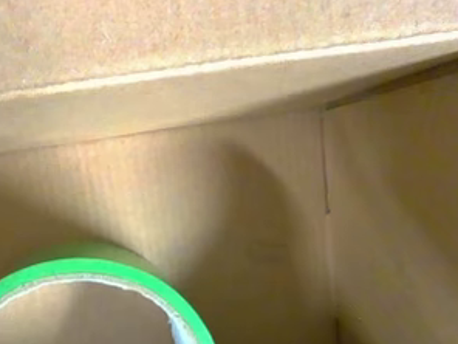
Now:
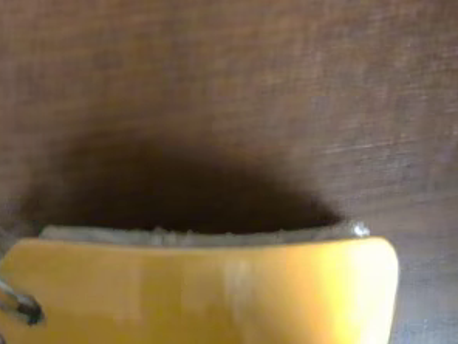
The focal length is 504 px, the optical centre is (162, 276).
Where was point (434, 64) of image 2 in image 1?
out of view
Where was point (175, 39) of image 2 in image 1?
out of view
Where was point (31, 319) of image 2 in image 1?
out of view
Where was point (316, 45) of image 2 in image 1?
out of view
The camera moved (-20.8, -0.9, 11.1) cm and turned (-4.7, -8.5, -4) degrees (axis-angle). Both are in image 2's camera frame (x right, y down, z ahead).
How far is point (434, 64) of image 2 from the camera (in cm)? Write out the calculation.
Same point in image 1: out of view, so can't triangulate
Depth by eye ≈ 8.3 cm
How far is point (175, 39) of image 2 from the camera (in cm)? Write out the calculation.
Same point in image 1: out of view, so can't triangulate
Depth by eye ≈ 8.2 cm
